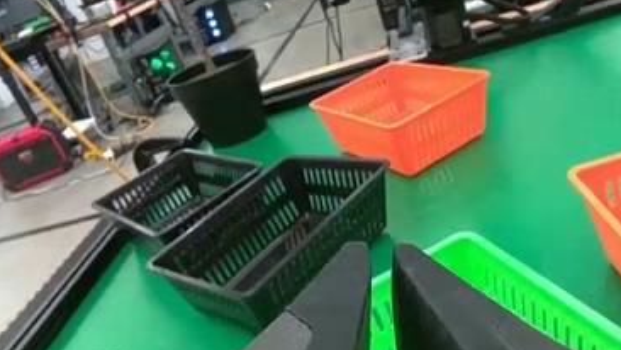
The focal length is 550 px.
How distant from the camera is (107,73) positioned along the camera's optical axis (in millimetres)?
4996

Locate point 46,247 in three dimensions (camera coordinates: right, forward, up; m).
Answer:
(-1.452, 3.058, -0.399)

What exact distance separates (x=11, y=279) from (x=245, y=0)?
3.833 m

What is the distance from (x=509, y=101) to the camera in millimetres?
562

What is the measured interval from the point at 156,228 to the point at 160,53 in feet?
15.576

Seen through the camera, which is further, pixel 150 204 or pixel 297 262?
pixel 150 204

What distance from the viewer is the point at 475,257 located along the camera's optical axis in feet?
0.941

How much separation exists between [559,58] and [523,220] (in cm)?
31.6

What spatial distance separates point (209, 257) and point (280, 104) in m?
0.399

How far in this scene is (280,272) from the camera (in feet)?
1.125

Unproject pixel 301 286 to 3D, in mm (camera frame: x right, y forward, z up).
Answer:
(-6, 361, -73)

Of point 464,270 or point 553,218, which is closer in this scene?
point 464,270

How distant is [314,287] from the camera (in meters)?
0.084

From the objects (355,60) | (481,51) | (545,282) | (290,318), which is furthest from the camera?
(355,60)

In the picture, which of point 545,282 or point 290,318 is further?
point 545,282

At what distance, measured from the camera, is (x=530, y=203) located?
15.64 inches

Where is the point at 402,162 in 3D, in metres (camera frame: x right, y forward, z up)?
(0.082, 0.484, 0.011)

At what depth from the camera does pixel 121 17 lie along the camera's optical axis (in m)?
4.363

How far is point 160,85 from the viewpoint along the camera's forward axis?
5.062m

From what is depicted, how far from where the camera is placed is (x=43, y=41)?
385.8cm

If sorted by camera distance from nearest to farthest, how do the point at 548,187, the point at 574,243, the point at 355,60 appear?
the point at 574,243 → the point at 548,187 → the point at 355,60

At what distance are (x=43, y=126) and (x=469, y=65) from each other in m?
3.994

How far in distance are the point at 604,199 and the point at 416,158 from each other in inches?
7.62
